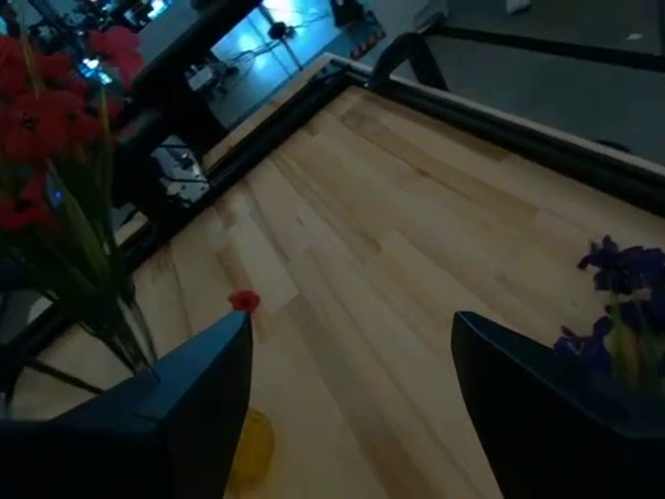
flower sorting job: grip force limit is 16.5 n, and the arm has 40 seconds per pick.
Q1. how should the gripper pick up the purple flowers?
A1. gently, by the stems

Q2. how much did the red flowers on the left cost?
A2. i can't tell the price of the flowers from a photo.

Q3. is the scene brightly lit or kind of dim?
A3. pretty dim

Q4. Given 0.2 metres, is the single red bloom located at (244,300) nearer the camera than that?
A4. no

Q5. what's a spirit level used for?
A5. it's used to check whether a surface is perfectly horizontal or vertical.

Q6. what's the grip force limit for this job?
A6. 16.5 n

